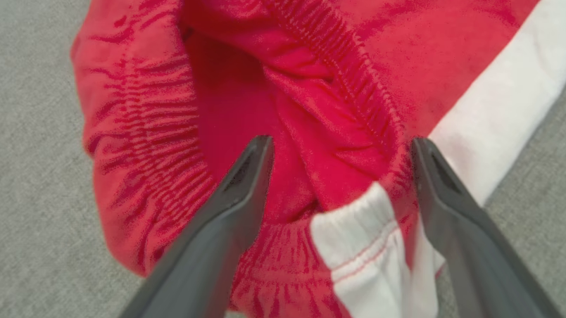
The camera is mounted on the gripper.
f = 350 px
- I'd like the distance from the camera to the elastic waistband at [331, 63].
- 4.8 inches
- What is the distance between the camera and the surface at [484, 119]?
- 4.4 inches
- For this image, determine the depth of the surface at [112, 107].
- 4.0 inches
